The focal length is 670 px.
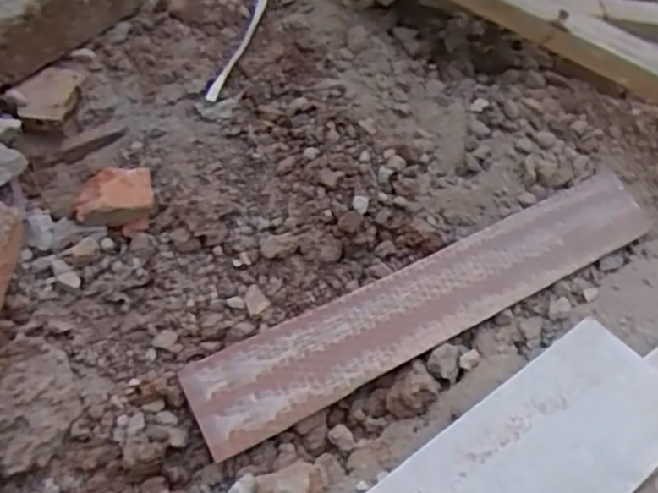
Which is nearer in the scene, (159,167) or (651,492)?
(651,492)

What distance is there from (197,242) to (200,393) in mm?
168

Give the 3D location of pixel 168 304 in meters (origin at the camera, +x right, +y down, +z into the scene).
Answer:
(-0.168, 0.060, 0.730)

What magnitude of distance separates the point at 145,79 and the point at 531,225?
506 mm

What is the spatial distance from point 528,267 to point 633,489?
0.270 m

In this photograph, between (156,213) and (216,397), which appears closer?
(216,397)

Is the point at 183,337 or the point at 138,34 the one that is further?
the point at 138,34

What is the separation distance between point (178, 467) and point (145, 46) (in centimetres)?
48.7

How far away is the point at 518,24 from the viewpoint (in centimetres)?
87.2

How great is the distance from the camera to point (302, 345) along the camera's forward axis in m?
0.717

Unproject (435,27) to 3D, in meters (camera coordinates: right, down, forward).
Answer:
(0.164, -0.336, 0.997)

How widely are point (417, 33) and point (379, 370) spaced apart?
1.709 ft

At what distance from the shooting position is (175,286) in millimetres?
738

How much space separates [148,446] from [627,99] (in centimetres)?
80.6

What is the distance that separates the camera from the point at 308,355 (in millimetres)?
714

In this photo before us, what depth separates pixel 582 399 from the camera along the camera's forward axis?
0.677m

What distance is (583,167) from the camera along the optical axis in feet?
2.901

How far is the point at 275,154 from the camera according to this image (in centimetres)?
82.4

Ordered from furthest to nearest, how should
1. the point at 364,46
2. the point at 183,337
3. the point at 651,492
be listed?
the point at 364,46, the point at 183,337, the point at 651,492

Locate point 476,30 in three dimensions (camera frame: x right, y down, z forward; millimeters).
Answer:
(231, -337, 1013)

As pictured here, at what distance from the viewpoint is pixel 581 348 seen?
2.347 feet

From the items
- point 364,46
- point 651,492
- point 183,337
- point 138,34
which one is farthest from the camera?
point 364,46

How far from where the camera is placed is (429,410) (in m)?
0.714
